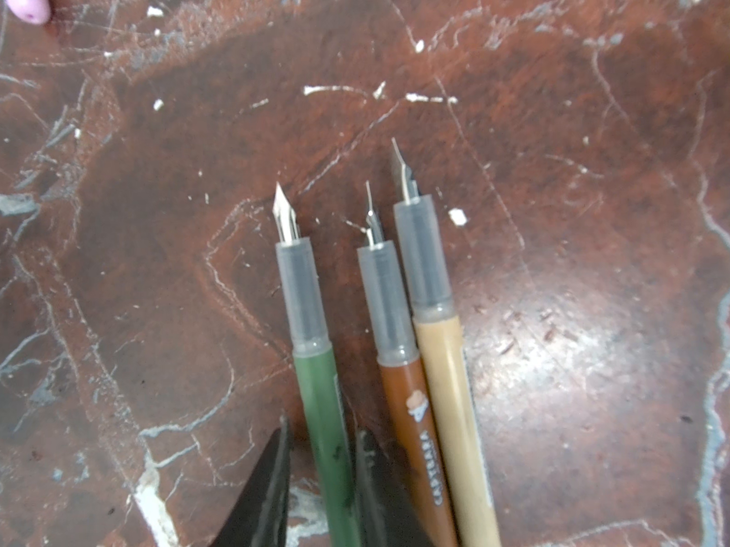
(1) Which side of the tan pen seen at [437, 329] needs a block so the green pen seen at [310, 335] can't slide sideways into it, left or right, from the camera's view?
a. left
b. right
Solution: a
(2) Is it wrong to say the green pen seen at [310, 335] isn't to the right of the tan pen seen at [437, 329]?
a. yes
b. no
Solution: b
